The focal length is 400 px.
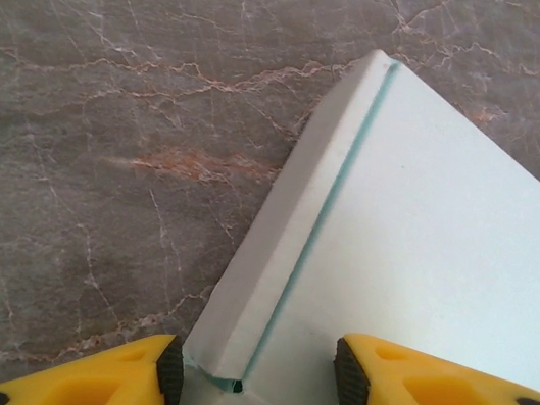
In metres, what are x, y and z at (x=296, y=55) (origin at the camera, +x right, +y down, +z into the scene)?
(0.010, -0.058, 0.159)

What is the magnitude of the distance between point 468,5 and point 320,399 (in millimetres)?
211

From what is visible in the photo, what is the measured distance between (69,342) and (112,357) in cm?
4.1

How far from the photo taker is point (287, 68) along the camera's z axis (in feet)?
0.512

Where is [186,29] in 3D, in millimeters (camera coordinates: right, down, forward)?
(-30, -62, 141)

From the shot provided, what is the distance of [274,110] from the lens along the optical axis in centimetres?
15.0

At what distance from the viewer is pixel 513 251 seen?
0.436 ft

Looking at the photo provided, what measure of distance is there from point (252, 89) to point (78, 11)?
0.063m

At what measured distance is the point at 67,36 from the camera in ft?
0.404

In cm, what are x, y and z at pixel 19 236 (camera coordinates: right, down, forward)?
(-6.9, 0.9, 10.7)

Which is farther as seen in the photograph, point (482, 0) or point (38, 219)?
point (482, 0)

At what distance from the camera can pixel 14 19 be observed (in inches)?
4.62

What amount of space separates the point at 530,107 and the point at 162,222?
0.204 meters

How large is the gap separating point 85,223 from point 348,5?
0.467ft

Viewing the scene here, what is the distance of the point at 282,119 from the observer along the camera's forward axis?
0.150 metres

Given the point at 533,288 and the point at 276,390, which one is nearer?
the point at 276,390

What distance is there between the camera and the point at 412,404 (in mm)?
62

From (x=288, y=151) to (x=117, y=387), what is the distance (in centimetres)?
10.1

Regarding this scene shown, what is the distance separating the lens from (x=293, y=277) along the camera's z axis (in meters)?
0.099

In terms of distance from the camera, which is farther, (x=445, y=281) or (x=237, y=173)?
(x=237, y=173)

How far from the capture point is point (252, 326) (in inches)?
3.58

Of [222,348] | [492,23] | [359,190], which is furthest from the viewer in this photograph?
[492,23]

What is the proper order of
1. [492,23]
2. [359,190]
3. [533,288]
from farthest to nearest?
1. [492,23]
2. [533,288]
3. [359,190]
